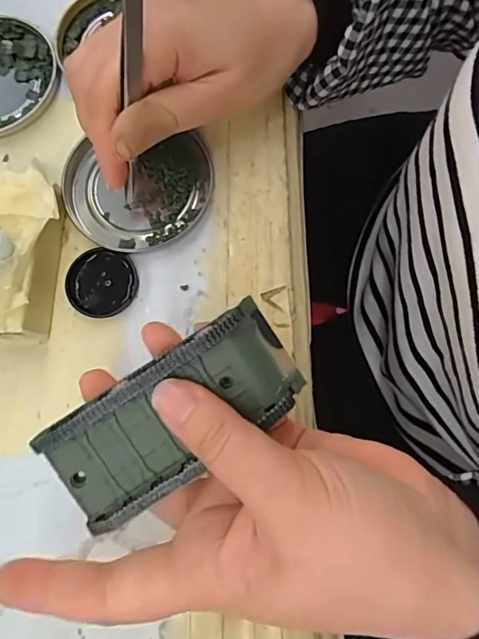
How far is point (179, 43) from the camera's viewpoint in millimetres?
197

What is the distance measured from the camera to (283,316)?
254mm

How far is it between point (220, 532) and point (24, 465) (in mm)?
115

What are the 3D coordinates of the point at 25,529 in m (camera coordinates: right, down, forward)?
(-0.099, 0.093, 0.245)

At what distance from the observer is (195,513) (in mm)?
199

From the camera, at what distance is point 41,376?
0.253 m

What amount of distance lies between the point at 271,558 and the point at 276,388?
5.5 centimetres

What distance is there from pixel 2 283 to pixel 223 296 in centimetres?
10.5

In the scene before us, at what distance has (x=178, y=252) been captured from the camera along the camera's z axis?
0.262 metres

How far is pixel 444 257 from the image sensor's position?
23.5 centimetres

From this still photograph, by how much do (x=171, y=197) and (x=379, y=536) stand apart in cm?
18.4

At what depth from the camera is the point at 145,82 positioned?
205 mm

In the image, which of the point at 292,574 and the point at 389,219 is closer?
the point at 292,574

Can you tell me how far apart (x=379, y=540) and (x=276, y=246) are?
147 millimetres

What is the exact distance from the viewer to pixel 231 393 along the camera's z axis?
19.3cm

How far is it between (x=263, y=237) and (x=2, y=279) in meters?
0.128

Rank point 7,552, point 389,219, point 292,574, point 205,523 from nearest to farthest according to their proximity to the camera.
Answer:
1. point 292,574
2. point 205,523
3. point 7,552
4. point 389,219

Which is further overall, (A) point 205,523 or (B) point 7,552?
(B) point 7,552

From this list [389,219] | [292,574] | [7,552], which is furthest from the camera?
[389,219]

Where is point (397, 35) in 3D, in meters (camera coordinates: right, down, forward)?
(0.089, -0.161, 0.258)

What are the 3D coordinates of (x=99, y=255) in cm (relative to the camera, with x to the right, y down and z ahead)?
(-7.4, -3.6, 25.8)

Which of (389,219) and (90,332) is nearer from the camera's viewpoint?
(90,332)

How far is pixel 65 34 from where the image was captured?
27.4 cm
